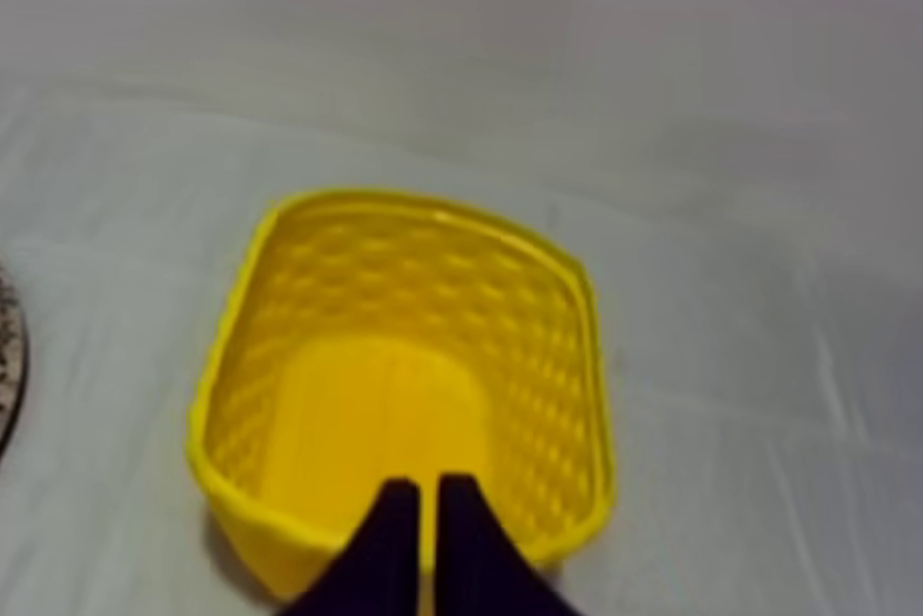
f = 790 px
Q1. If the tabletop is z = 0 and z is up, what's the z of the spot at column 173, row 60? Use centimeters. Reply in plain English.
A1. Its height is 3.3 centimetres.

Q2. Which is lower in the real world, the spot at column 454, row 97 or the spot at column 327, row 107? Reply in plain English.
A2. The spot at column 327, row 107 is lower.

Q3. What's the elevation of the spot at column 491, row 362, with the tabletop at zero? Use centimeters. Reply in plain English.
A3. Its height is 1.8 centimetres.

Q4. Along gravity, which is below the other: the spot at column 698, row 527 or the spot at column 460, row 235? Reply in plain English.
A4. The spot at column 698, row 527 is lower.

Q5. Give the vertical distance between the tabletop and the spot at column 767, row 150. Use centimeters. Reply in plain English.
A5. Its height is 8.5 centimetres.

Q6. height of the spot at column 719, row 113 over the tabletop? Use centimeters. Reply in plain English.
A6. Its height is 10.2 centimetres.

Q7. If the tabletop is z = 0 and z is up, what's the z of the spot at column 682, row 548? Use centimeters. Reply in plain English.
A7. It's 0.0 centimetres up.

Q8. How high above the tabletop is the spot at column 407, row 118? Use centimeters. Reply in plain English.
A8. Its height is 2.3 centimetres.

